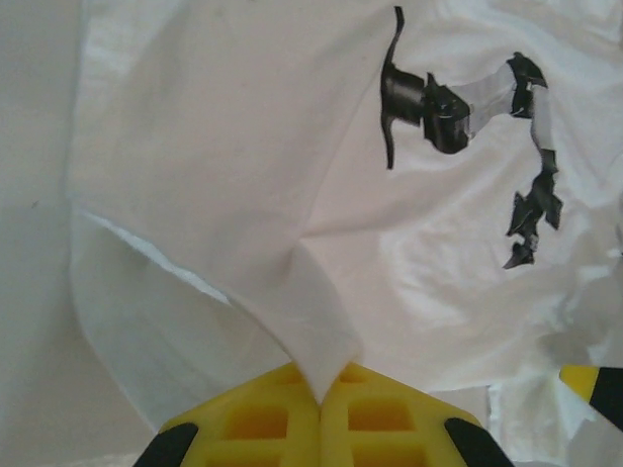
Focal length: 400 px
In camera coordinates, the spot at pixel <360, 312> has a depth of 26.8 cm.
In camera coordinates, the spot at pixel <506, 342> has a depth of 37.5 cm.
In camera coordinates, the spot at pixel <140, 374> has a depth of 19.1 cm.
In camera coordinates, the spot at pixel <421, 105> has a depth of 30.2 cm.
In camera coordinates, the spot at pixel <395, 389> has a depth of 7.4 cm.
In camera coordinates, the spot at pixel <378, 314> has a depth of 27.8 cm.
